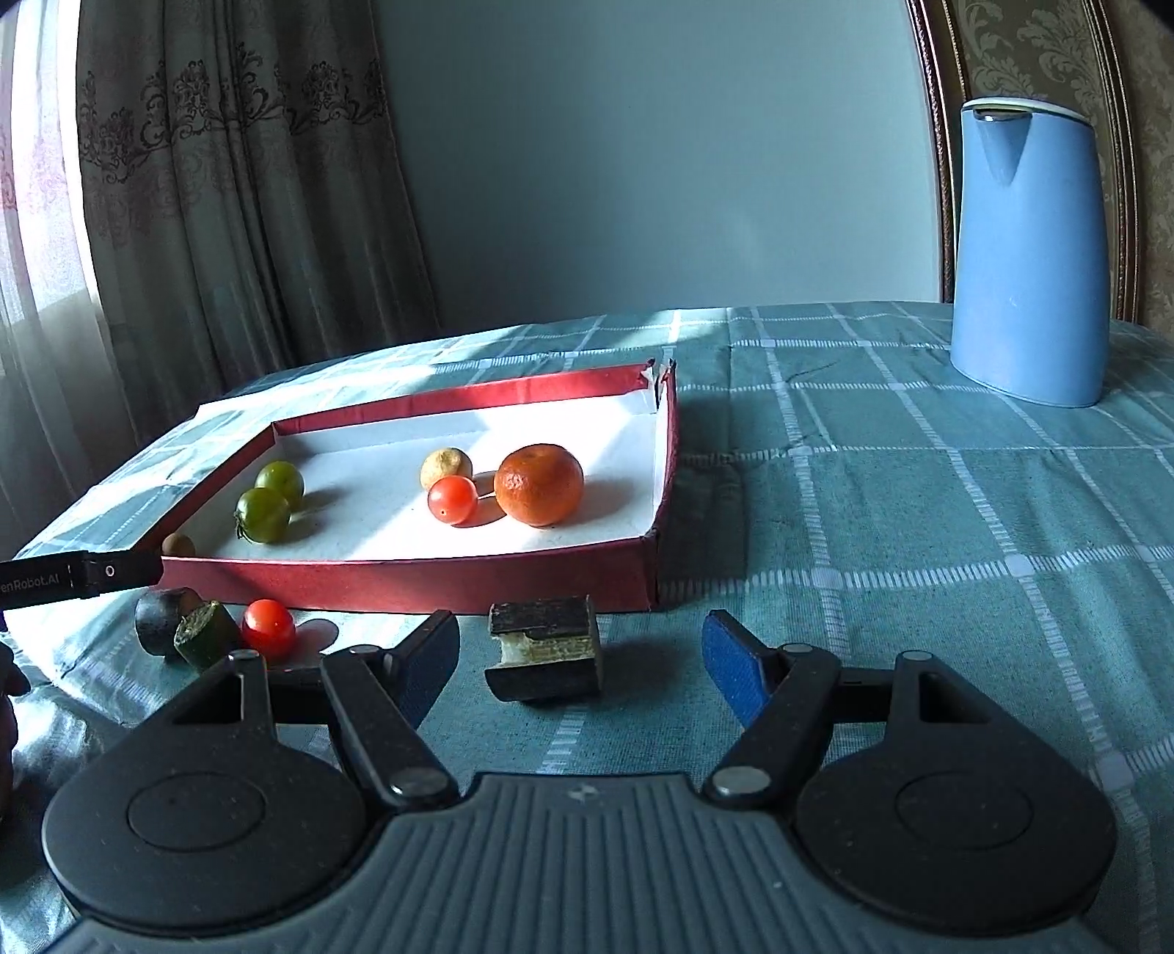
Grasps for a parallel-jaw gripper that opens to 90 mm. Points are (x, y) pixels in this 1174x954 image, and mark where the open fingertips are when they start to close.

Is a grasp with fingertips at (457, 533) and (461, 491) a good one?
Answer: Yes

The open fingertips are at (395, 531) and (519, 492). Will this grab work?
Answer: No

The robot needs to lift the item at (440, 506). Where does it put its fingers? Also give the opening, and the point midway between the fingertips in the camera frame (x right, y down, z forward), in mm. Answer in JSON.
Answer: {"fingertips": [[421, 525], [489, 493]], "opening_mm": 42, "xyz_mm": [-66, 11, 286]}

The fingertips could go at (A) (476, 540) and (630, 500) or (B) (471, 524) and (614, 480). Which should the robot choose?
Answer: B

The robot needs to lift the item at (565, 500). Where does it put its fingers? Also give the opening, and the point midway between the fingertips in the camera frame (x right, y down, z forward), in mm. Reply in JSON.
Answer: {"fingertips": [[474, 511], [612, 490]], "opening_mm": 71, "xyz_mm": [-19, 6, 274]}

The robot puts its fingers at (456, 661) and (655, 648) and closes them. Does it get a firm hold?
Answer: Yes

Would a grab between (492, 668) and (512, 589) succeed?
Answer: No

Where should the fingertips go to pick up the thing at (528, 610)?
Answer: [[477, 633], [646, 709]]

